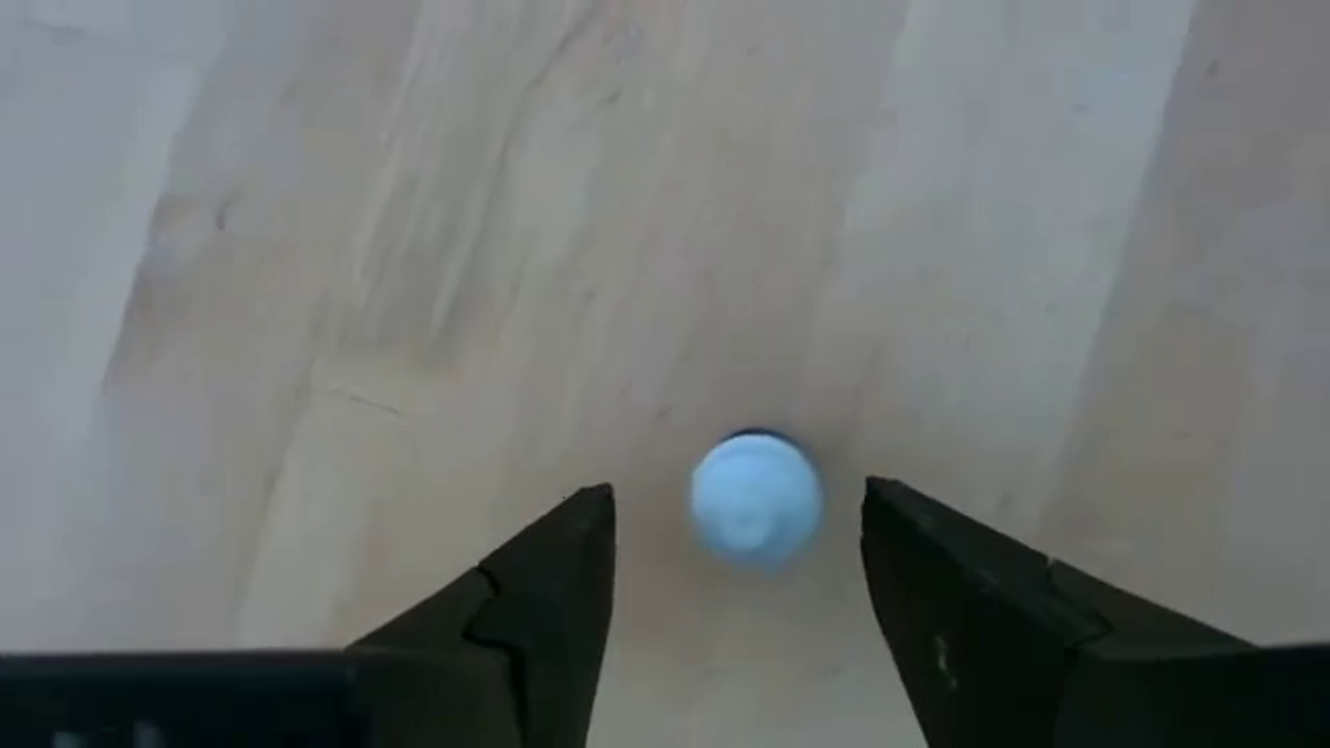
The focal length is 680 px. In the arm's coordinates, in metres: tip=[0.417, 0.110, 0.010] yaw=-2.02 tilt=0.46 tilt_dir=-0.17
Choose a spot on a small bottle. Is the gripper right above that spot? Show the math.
Small bottle: at (755, 505)
Going straight down, the gripper lands at: (733, 497)
Error right in the image ≈ 0.004 m
Error up in the image ≈ -0.001 m
Image right, in the arm's axes = (cos(yaw), sin(yaw)) = (cos(-2.02), sin(-2.02)) = (-0.434, -0.901)
Image up, in the arm's axes = (-sin(yaw), cos(yaw)) = (0.901, -0.434)
Move = error right * image right + error up * image up = 0.004 * (-0.434, -0.901) + (-0.001) * (0.901, -0.434) = (-0.003, -0.003) m
New position = tip + move = (0.417, 0.110) + (-0.003, -0.003) = (0.414, 0.107) m
Length of the move = sqrt((-0.003)^2 + (-0.003)^2) = 0.004 m
Lined up (within 0.02 m)? 0.004 < 0.02, so yes
